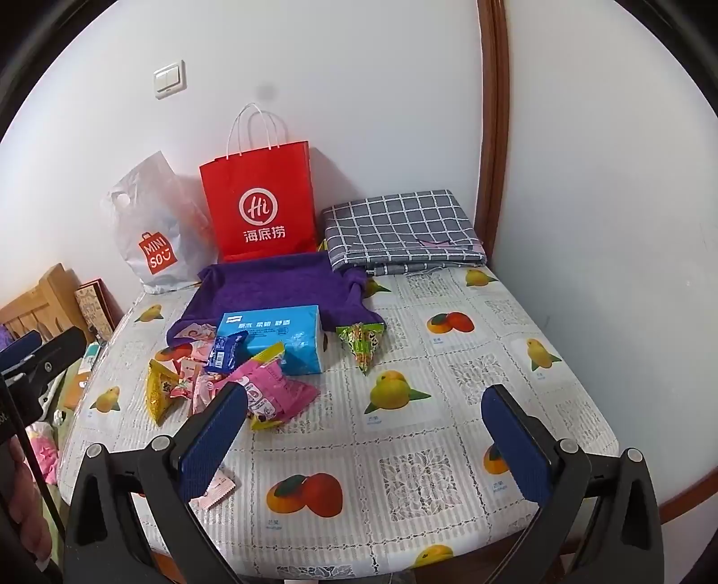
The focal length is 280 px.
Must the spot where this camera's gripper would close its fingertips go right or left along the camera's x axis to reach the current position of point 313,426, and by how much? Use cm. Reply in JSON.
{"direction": "left", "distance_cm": 6.3}

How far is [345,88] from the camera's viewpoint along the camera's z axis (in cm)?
49.2

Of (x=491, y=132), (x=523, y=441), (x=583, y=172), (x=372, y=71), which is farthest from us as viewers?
(x=491, y=132)

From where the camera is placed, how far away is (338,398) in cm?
34.9

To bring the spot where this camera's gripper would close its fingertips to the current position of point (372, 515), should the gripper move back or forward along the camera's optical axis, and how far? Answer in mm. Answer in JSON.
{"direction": "forward", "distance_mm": 96}

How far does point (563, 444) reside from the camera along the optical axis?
61mm

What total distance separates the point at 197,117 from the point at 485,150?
0.741 m

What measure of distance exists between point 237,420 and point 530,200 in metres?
0.702

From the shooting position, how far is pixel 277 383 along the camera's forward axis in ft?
0.984

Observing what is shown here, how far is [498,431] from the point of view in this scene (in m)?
0.089

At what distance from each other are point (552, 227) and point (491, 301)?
238mm

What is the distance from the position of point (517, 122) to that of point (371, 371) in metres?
0.664

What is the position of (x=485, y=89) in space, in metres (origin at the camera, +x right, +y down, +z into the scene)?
(0.315, -0.564, 0.504)

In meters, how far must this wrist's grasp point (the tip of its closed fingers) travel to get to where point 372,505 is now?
0.201

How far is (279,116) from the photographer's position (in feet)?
1.672

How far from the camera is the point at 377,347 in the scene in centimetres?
41.7

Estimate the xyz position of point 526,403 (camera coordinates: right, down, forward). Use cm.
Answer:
(21.9, 13.2, 31.1)

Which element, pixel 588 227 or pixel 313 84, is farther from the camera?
pixel 313 84

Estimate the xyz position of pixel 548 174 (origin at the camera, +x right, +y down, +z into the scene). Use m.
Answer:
(0.404, -0.286, 0.458)

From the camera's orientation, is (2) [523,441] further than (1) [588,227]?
No

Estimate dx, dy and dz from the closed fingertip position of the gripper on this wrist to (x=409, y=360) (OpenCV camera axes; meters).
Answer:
(0.065, 0.043, 0.265)

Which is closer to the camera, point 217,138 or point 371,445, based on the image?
point 371,445

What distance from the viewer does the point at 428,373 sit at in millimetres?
372

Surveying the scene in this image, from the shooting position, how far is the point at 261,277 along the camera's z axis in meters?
0.581

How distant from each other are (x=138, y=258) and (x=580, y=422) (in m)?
0.927

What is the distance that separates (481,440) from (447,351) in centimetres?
15.2

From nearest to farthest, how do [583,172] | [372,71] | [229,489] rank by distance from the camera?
[229,489] < [583,172] < [372,71]
